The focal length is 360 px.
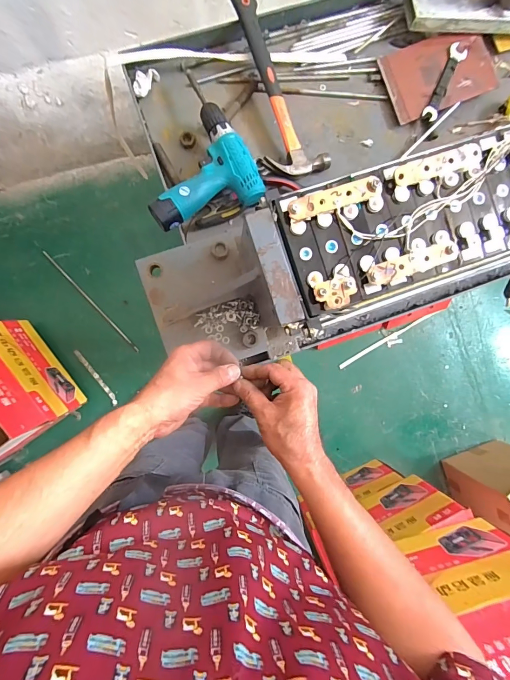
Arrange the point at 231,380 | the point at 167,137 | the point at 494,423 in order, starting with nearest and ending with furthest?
1. the point at 231,380
2. the point at 167,137
3. the point at 494,423

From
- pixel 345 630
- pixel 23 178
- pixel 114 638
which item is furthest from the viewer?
pixel 23 178

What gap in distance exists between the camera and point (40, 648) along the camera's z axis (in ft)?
0.62

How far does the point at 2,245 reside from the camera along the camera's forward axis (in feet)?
4.14

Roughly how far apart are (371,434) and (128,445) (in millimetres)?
1245

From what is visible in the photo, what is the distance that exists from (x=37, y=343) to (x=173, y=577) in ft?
3.82

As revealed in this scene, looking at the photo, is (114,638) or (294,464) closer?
(114,638)

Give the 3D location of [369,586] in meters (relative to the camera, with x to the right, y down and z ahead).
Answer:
(0.109, 0.234, 0.337)

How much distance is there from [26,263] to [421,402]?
62.99 inches

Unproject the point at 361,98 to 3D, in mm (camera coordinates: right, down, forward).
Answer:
(208, -473, 695)

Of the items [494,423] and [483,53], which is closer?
[483,53]

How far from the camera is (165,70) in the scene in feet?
2.16

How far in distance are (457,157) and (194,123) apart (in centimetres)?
48.7

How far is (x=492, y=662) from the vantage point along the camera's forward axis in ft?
2.01

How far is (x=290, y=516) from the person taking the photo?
0.57 metres

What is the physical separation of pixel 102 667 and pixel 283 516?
15.87 inches

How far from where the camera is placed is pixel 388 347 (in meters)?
1.42

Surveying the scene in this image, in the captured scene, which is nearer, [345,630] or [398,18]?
[345,630]

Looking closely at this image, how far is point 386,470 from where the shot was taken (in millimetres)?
1320

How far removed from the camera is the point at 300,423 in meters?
0.40

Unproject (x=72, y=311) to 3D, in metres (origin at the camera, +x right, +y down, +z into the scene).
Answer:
(-0.673, -0.106, 1.313)

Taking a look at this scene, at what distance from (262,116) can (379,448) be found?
1.23m

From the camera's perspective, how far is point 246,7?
0.62 m
